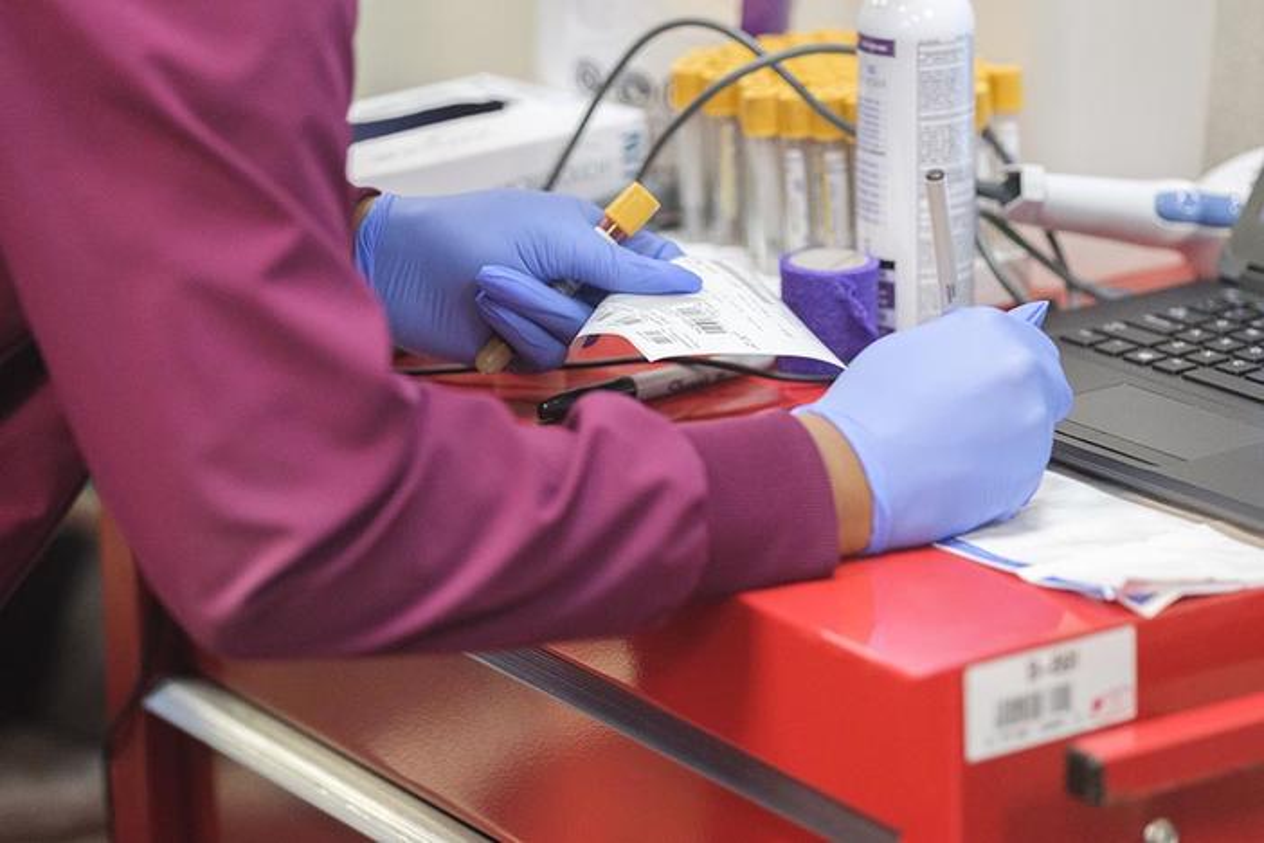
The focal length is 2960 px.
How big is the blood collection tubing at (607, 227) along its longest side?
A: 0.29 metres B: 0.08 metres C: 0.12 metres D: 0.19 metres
C
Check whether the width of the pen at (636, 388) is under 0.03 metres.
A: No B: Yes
B
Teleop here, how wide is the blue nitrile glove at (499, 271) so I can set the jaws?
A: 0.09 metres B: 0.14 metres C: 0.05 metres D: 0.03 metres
A
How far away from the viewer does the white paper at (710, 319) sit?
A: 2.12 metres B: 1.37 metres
B
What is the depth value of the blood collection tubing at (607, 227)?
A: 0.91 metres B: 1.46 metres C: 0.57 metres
B
